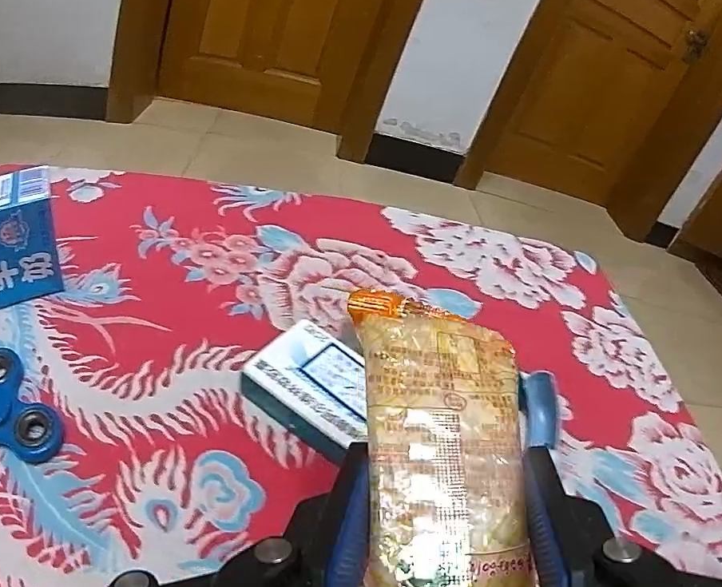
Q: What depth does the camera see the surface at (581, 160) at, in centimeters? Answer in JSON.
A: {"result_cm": 201}
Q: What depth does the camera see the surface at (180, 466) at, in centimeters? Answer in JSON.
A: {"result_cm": 20}
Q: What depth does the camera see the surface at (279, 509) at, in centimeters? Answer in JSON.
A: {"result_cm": 20}
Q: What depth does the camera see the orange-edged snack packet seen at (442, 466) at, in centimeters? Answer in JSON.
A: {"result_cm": 11}
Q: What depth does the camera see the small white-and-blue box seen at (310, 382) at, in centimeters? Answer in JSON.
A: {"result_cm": 23}
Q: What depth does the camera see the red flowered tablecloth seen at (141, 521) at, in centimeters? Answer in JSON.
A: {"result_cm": 18}
